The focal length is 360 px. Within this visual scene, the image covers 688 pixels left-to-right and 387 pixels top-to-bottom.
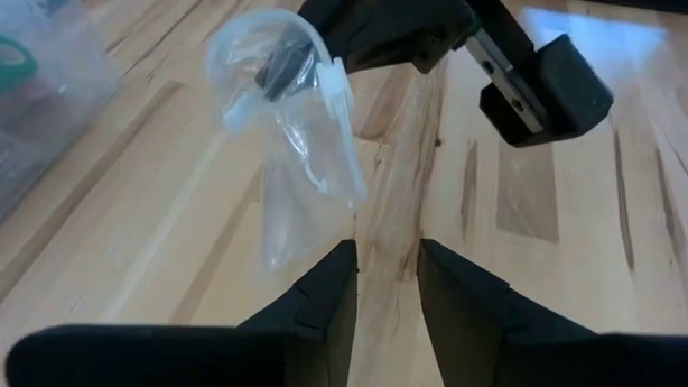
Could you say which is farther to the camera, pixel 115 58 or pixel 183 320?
pixel 115 58

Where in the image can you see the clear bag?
(297, 146)

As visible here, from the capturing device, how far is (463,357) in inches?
2.78

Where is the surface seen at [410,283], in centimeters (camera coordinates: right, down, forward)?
(4.3, 5.8, 23.6)

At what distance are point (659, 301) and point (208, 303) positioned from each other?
289mm

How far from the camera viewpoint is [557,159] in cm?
29.9

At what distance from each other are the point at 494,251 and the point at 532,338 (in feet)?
0.693

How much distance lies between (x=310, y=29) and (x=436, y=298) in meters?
0.108

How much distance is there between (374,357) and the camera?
209mm

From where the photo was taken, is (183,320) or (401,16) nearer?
(401,16)

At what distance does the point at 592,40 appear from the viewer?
0.401 m

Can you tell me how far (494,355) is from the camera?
0.058m

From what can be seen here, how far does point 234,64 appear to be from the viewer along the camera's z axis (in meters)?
0.144

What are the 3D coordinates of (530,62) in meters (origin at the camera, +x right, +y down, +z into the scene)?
(0.072, -0.051, 0.140)

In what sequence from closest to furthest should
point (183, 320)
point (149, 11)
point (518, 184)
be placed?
point (183, 320)
point (518, 184)
point (149, 11)

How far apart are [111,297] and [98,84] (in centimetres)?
20.3

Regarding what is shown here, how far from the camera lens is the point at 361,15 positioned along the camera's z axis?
0.462 feet

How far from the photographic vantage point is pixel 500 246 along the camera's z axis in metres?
0.253
